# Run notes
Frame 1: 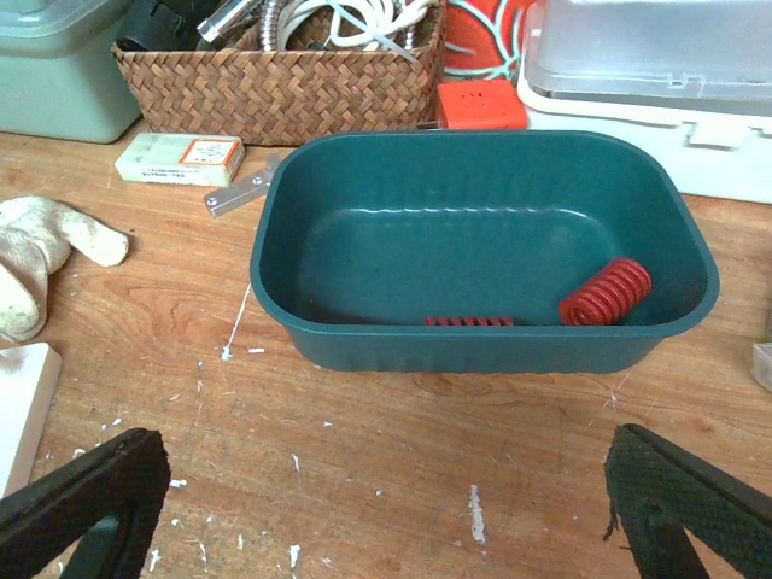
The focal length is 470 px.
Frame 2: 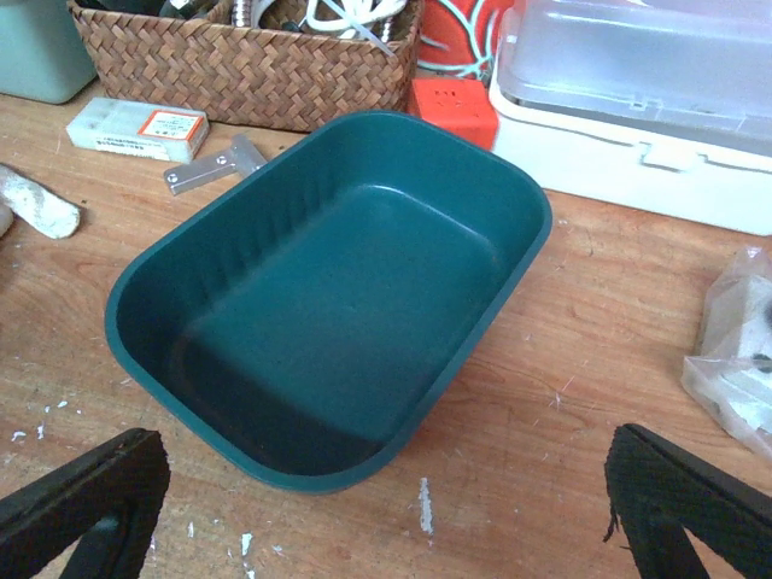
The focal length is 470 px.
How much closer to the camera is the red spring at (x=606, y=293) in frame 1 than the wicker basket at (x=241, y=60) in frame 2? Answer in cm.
8.2 centimeters.
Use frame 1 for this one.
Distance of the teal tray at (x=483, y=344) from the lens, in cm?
22.6 centimeters.
